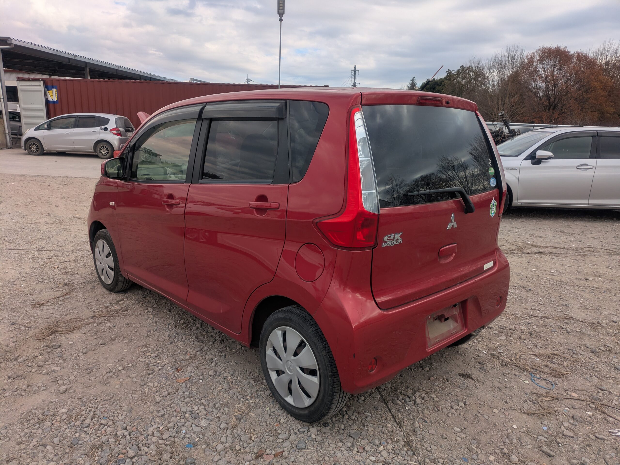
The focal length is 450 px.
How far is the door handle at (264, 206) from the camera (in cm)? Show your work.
Endpoints: (248, 205), (279, 206)
Actual span ≈ 14.0 cm
Apparent span = √((279 − 248)² + (206 − 205)²) = 31 px
Distance = focal length × actual span / apparent span = 450 × 14.0 / 31 = 203.2 cm
